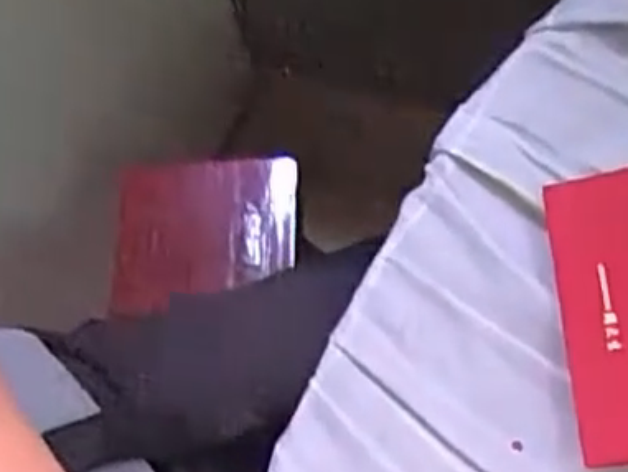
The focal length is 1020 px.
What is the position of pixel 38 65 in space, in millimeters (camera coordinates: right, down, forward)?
(-211, -132, 858)

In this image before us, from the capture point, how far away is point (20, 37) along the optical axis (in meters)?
0.830

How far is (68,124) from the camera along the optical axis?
92.3 cm

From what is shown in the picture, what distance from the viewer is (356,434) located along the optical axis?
0.465 meters

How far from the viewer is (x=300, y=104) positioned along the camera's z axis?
2.741ft

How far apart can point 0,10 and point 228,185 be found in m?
0.246

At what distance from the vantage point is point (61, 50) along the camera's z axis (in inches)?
32.90

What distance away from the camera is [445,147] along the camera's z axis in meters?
0.520

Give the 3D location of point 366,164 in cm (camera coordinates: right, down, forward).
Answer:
(4.6, -6.1, 88.2)

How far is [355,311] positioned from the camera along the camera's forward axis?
48.8 cm

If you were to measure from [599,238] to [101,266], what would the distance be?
0.642m

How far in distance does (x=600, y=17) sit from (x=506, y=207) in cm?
12.2

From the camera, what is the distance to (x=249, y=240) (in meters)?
0.879

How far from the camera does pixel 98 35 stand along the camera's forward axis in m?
0.811

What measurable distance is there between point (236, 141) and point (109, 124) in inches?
4.31

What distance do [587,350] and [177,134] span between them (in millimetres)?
541

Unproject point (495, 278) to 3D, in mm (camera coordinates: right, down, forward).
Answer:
(86, 20, 481)
